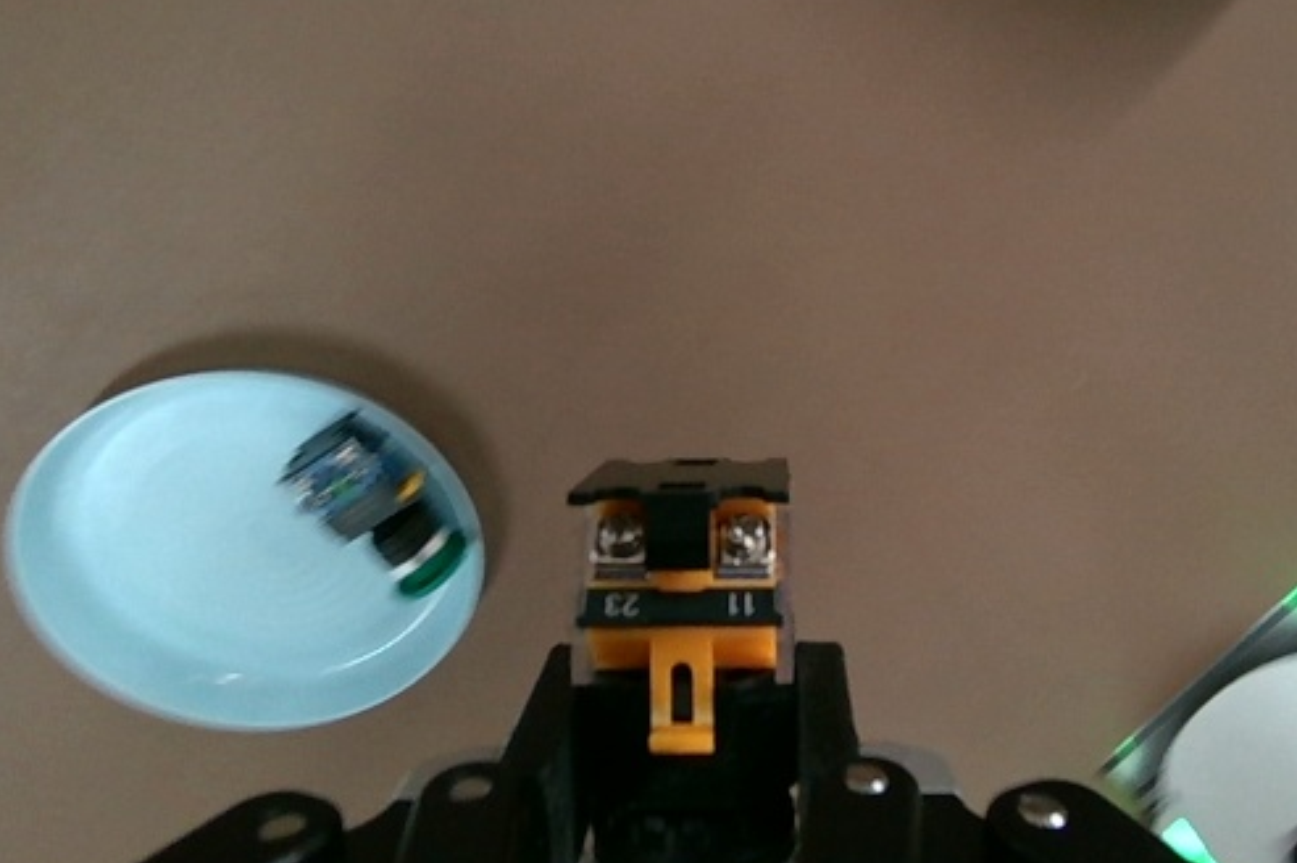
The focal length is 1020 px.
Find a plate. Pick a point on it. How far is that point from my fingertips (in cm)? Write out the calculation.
Where the fingertips would meet: at (696, 701), depth ≈ 16.4 cm
Plate: at (169, 569), depth ≈ 44.4 cm
Ahead = object depth − fingertip depth = 44.4 − 16.4 = 28.0 cm
Right of the fingertips ≈ -24.9 cm
Down from the fingertips ≈ 4.9 cm
Total distance = √(ahead² + right² + down²) = √(28.0² + (-24.9)² + 4.9²) = 37.8 cm
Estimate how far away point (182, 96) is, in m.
0.368
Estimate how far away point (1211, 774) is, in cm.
56.3
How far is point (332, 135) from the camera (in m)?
0.382
